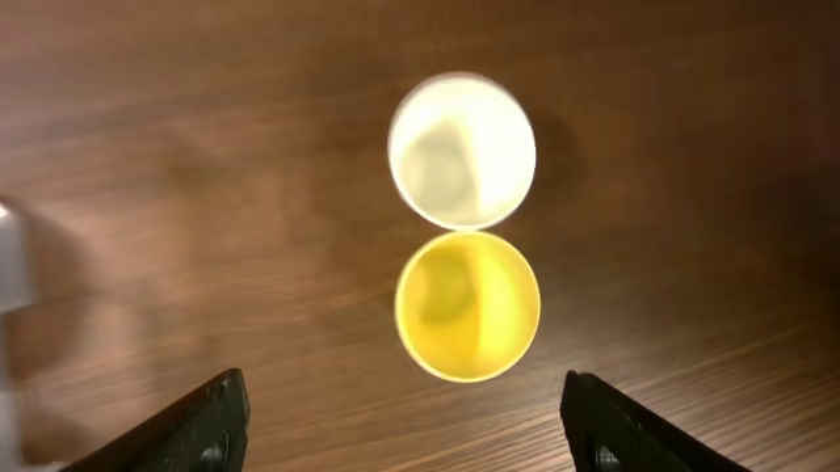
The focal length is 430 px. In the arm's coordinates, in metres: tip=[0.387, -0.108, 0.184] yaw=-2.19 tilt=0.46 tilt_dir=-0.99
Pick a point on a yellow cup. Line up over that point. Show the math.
Yellow cup: at (467, 290)
Where the gripper would land: (365, 284)
Error right in the image ≈ 0.071 m
Error up in the image ≈ -0.005 m
Image right, in the arm's axes = (cos(yaw), sin(yaw)) = (cos(-2.19), sin(-2.19)) = (-0.580, -0.814)
Image up, in the arm's axes = (-sin(yaw), cos(yaw)) = (0.814, -0.580)
Move = error right * image right + error up * image up = 0.071 * (-0.580, -0.814) + (-0.005) * (0.814, -0.580) = (-0.045, -0.055) m
New position = tip + move = (0.387, -0.108) + (-0.045, -0.055) = (0.342, -0.163) m
Length of the move = sqrt((-0.045)^2 + (-0.055)^2) = 0.071 m
Lined up to begin with (within 0.02 m)? 0.071 >= 0.02, so no
